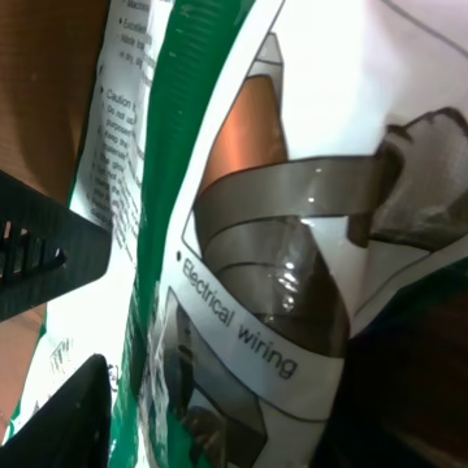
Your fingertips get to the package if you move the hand 2 cm to the right, 5 cm up and 1 cm back.
